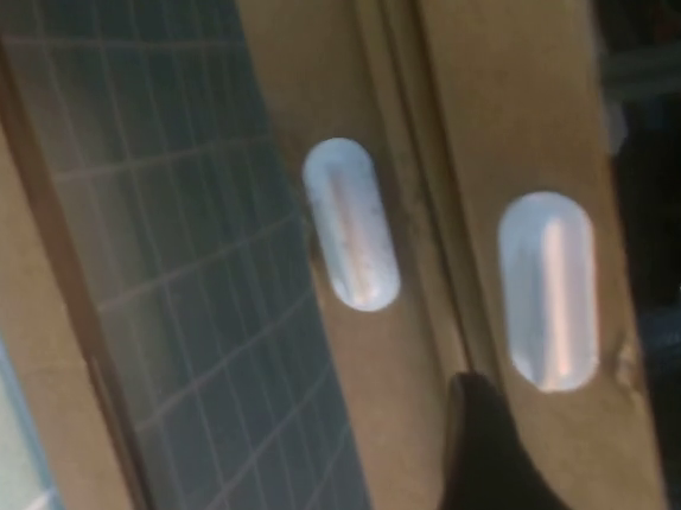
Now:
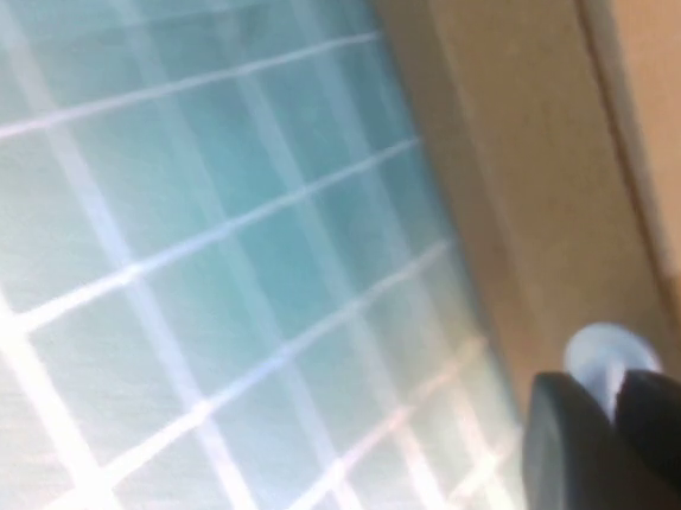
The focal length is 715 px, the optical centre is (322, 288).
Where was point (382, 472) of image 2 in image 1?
out of view
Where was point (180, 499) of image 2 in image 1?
out of view
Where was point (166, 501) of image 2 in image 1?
out of view
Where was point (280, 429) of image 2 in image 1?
out of view
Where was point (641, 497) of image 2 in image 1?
on the gripper
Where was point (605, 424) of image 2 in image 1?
on the gripper
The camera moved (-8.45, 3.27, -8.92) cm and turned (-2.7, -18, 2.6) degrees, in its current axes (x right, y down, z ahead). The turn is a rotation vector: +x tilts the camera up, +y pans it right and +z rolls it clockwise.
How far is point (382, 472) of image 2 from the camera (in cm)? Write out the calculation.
Same point in image 1: out of view, so can't triangulate
Depth by eye ≈ 28.5 cm
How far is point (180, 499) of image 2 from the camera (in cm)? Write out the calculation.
Same point in image 1: out of view, so can't triangulate
Depth by eye ≈ 22.5 cm
